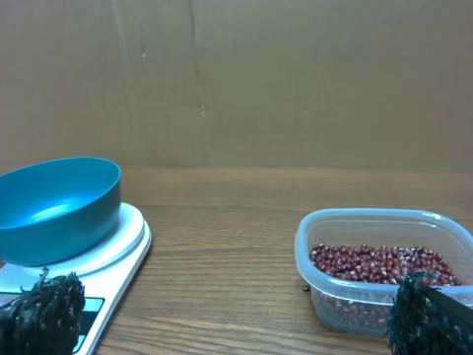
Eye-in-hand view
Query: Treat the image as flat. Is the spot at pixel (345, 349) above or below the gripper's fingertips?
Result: In the image, the spot at pixel (345, 349) is below the gripper's fingertips.
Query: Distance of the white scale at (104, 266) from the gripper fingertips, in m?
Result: 0.301 meters, roughly.
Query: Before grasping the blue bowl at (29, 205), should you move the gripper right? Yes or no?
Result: No.
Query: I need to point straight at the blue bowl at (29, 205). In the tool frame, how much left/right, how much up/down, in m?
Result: Go 0.278 meters to the left and 0.135 meters down.
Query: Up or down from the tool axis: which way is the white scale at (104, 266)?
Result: Move the gripper down.
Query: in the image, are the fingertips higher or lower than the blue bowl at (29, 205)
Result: In the image, the fingertips appear lower than the blue bowl at (29, 205).
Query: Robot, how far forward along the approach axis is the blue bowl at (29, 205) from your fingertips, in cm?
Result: About 28.6 centimeters along the axis.
